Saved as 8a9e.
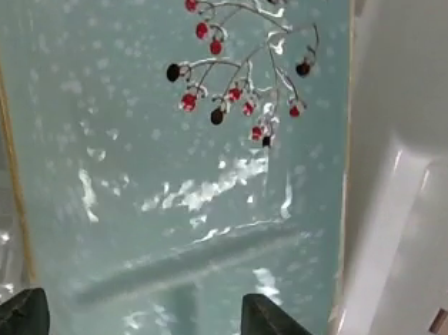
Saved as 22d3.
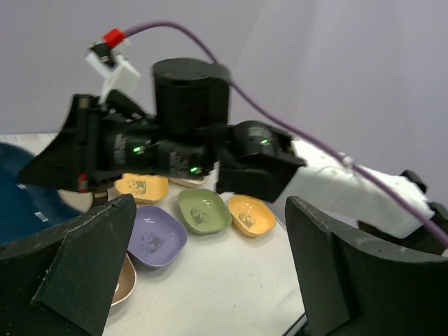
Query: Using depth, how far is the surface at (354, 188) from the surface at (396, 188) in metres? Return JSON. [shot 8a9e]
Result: {"value_m": 0.017}
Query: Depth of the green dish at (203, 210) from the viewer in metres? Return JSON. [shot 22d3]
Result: {"value_m": 0.781}
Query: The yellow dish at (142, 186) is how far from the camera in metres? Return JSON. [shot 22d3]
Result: {"value_m": 0.744}
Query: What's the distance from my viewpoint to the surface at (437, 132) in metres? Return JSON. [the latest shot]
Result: {"value_m": 0.610}
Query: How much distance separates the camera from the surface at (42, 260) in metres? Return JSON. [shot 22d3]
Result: {"value_m": 0.074}
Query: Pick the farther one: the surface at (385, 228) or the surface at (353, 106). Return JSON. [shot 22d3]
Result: {"value": "surface at (353, 106)"}
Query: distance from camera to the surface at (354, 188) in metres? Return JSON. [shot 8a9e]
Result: {"value_m": 0.253}
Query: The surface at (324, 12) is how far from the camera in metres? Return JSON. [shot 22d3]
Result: {"value_m": 0.741}
